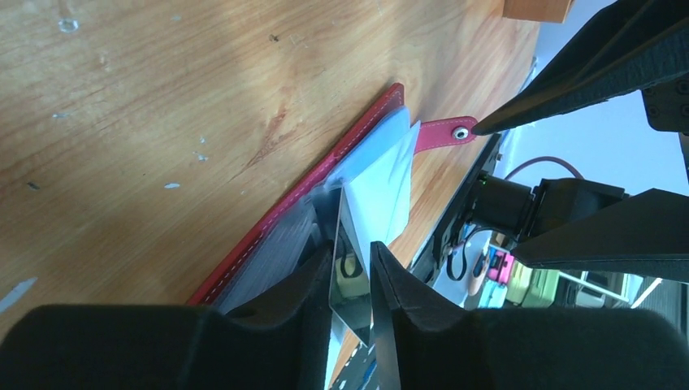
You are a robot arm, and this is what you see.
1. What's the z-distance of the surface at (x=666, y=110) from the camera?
about 15 cm
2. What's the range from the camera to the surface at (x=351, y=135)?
about 15 cm
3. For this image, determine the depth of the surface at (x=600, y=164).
about 64 cm
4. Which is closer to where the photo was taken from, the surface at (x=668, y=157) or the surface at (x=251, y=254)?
the surface at (x=251, y=254)
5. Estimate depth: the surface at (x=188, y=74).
about 8 cm
